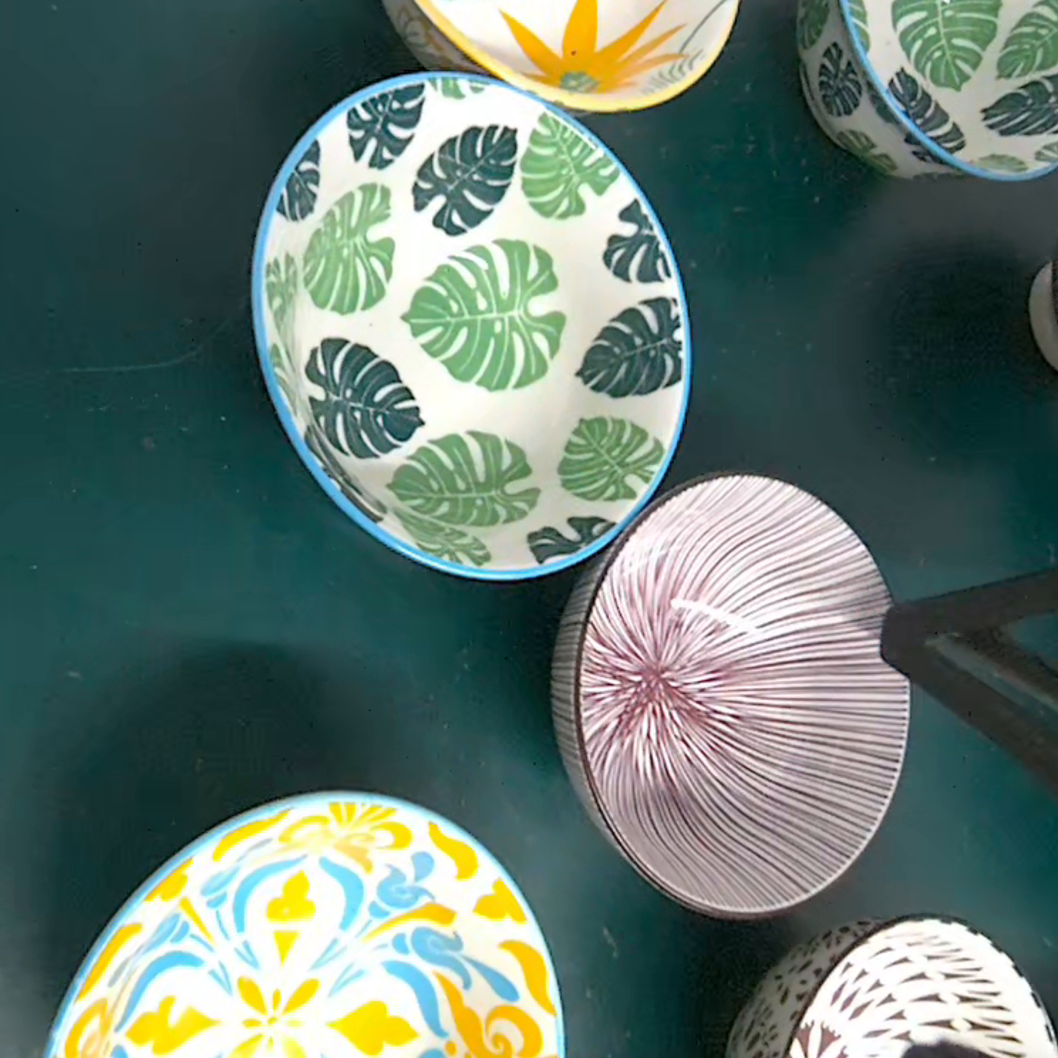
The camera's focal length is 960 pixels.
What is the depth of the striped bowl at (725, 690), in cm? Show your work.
Real size ≈ 10.8 cm
Edge pixels: (605, 831), (873, 562)
Size in pixels = √((873 - 605)² + (831 - 562)²) = 380 px
Depth = focal length · real size / size in pixels = 960 · 10.8 / 380 = 27.3 cm
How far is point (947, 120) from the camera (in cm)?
35.6
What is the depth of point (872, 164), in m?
0.346
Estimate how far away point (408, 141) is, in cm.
24.8
